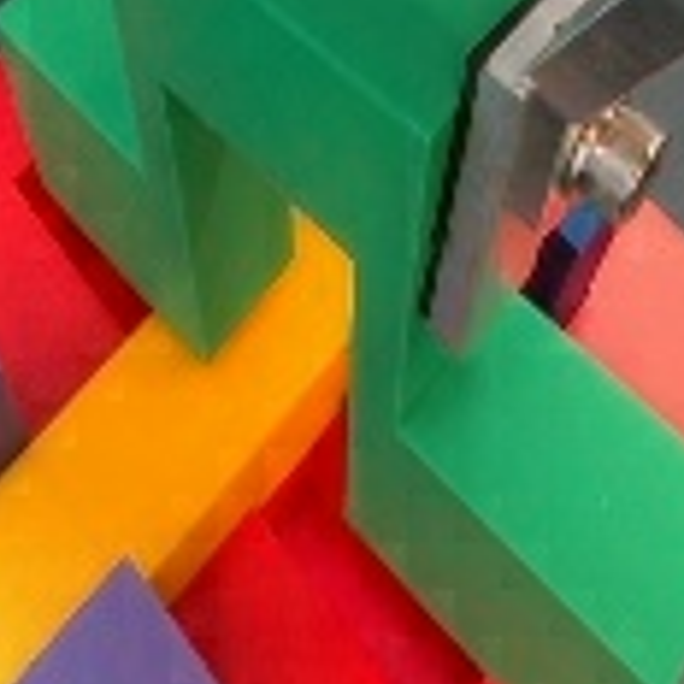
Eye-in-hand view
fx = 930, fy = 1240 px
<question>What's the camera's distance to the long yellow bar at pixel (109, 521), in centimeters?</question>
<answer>20.3 centimeters</answer>
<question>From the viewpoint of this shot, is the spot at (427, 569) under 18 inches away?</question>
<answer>Yes</answer>
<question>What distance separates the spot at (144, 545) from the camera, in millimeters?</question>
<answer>202 millimeters</answer>
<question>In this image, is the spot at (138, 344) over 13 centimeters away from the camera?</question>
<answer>Yes</answer>
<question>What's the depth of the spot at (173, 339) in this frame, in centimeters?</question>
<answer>21.9 centimeters</answer>
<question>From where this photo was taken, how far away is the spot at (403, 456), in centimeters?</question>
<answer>16.6 centimeters</answer>
